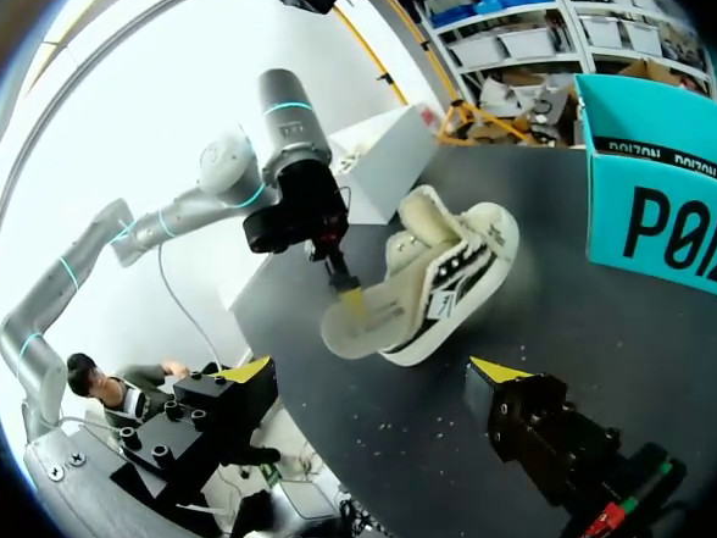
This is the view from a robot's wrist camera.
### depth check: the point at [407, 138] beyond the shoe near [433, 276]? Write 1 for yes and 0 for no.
1

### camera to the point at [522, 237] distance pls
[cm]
31.3cm

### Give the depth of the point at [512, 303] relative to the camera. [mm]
271mm

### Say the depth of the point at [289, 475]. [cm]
102.3cm

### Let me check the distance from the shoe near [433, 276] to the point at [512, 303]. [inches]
4.6in

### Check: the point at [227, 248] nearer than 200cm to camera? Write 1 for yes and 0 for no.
1

